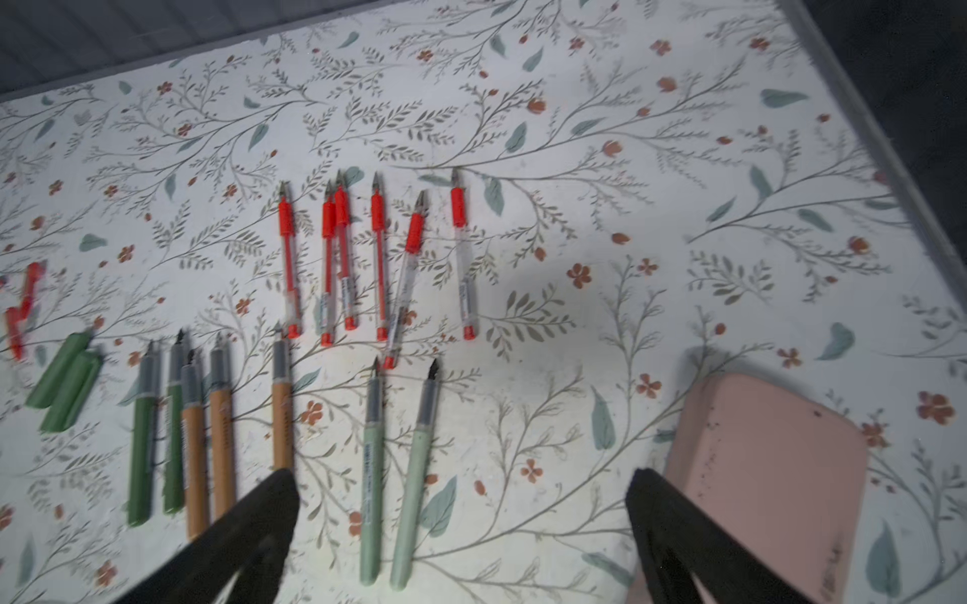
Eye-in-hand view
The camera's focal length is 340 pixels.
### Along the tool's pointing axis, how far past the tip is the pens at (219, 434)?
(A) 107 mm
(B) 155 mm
(A) 107 mm

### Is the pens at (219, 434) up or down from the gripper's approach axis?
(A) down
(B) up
(A) down

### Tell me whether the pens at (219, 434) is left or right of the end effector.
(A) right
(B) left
(B) left

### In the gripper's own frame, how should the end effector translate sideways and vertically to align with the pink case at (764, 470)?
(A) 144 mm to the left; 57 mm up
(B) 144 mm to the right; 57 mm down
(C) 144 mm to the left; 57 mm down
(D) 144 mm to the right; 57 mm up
(B) 144 mm to the right; 57 mm down

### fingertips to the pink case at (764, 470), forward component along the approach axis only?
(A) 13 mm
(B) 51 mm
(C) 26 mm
(B) 51 mm

